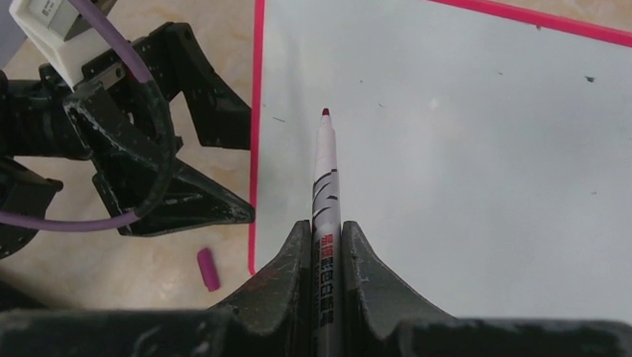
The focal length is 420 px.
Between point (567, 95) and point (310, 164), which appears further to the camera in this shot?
point (310, 164)

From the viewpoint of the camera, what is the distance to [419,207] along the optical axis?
278mm

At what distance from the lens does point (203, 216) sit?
0.916 feet

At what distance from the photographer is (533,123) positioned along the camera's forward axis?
0.221 metres

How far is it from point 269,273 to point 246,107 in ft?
0.799

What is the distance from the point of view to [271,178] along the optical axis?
12.33 inches

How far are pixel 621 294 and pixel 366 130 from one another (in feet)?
0.642

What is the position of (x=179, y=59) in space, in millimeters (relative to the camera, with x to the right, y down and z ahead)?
(-99, -87, 306)

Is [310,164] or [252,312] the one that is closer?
[252,312]

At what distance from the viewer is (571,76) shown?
0.663 feet

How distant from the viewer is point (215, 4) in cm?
49.6

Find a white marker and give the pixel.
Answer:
(324,174)

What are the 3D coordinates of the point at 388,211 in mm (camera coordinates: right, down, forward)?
(51, 23, 289)

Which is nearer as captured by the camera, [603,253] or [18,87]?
[603,253]

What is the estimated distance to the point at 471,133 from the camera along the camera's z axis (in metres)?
0.238

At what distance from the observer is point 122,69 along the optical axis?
0.853ft

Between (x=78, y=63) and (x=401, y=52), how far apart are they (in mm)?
181

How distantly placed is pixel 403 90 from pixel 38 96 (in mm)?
224
